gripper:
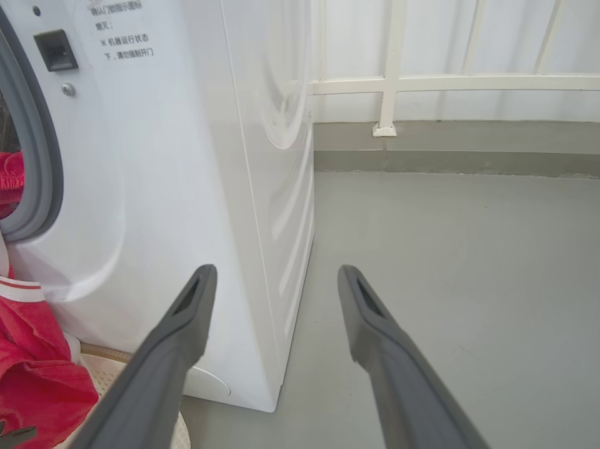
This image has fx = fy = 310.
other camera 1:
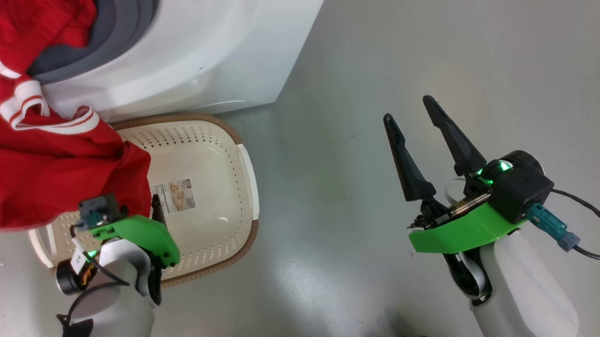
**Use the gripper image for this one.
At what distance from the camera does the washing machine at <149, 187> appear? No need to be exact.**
about 0.21 meters

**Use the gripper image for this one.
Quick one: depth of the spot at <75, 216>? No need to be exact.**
about 0.28 meters

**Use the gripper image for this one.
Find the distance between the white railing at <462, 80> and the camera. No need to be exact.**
about 1.04 meters

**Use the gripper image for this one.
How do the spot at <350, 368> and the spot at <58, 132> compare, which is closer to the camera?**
the spot at <58, 132>

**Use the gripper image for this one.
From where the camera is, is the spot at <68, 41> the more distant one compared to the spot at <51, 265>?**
no

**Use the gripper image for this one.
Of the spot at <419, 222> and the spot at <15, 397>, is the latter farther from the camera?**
no

